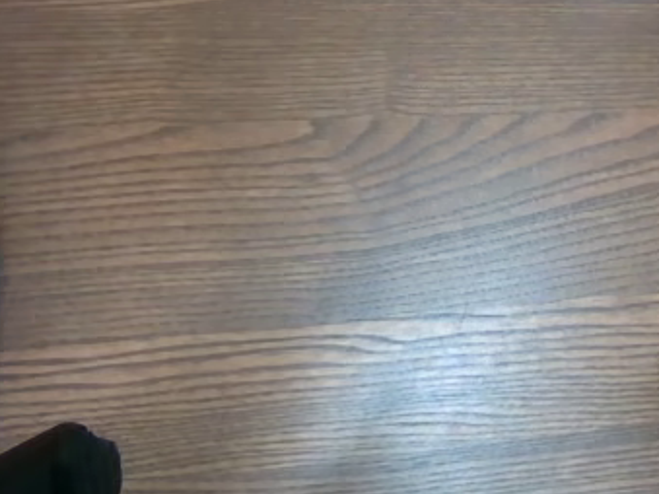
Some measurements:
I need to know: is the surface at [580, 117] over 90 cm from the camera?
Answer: no
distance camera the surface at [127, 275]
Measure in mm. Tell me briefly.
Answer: The depth of the surface at [127, 275] is 353 mm.
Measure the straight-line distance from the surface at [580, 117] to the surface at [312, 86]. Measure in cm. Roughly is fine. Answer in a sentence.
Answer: The vector from the surface at [580, 117] to the surface at [312, 86] has a length of 17 cm.
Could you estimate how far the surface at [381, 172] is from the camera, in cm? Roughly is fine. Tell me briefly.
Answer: The depth of the surface at [381, 172] is 37 cm.
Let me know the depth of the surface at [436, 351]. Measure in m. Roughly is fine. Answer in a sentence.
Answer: The camera sees the surface at [436, 351] at a depth of 0.34 m.
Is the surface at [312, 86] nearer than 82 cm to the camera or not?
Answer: yes
